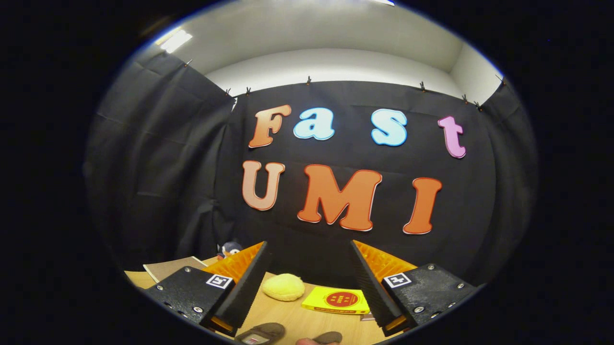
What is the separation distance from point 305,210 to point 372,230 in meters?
0.35

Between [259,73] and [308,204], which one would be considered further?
[259,73]

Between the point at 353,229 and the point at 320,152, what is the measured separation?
46.6cm

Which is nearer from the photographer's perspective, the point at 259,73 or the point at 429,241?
the point at 429,241

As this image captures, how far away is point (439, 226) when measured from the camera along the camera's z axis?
54.8 cm

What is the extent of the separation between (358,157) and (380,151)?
11.5cm

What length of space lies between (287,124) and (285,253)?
0.86 meters

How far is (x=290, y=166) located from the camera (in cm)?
83.7

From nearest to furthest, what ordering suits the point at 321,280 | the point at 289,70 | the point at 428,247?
the point at 428,247, the point at 321,280, the point at 289,70

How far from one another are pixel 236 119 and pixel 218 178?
1.784 feet

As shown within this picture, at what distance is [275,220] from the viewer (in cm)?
82.7

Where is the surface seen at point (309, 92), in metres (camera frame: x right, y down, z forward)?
(-0.011, -0.644, 0.877)

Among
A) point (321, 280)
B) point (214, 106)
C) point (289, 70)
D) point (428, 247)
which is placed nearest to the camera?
point (428, 247)

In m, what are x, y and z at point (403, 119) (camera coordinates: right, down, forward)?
(0.486, -0.357, 0.667)

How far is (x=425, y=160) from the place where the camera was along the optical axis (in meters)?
0.61

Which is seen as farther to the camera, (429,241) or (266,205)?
(266,205)

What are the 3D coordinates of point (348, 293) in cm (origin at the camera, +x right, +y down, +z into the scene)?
(14.4, 50.3, 43.6)

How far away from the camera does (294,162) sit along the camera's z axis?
0.83 meters

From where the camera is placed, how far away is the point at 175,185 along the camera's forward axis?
0.71 meters

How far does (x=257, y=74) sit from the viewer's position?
4.224 feet

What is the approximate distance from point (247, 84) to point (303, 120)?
1101 millimetres

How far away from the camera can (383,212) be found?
25.75 inches

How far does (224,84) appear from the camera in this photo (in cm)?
146.5
